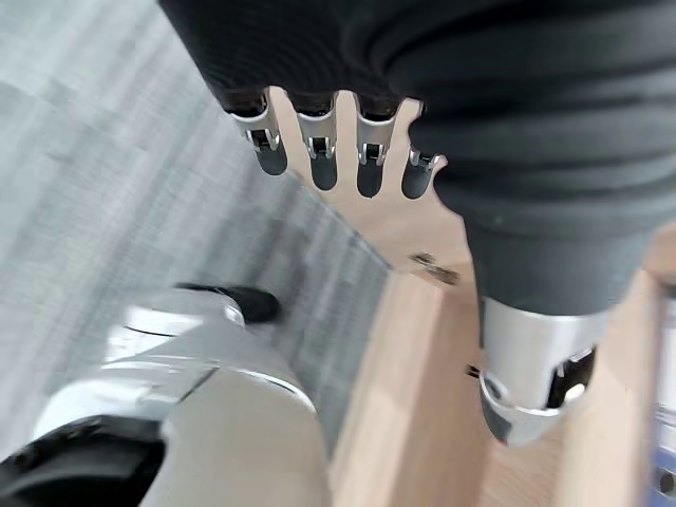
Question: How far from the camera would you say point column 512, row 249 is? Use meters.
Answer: Roughly 0.062 meters from the viewpoint.

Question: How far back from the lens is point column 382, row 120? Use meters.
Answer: 0.137 meters, roughly.

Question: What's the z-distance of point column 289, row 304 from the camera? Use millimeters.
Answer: Point column 289, row 304 sits about 626 millimeters away.

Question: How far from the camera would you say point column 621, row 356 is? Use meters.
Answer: Depth: 0.335 meters.

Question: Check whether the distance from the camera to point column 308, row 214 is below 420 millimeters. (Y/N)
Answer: N

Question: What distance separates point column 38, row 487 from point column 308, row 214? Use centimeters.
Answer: roughly 57.3 centimeters

